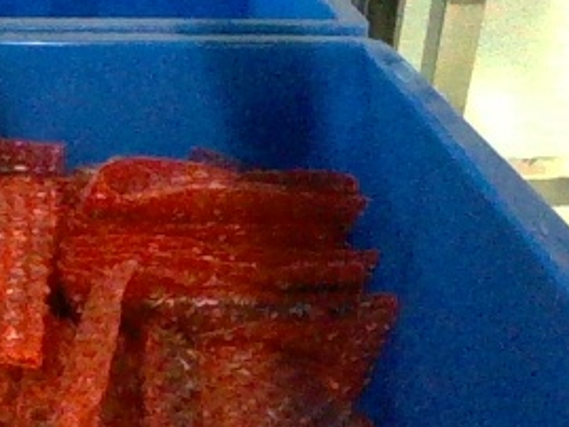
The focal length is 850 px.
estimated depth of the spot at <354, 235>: 0.45 metres.
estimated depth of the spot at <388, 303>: 0.40 metres.
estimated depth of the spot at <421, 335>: 0.36 metres.
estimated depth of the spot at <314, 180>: 0.42 metres.
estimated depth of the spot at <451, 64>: 0.80 metres.
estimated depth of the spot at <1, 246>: 0.36 metres.
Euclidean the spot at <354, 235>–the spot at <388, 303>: 0.06 metres.
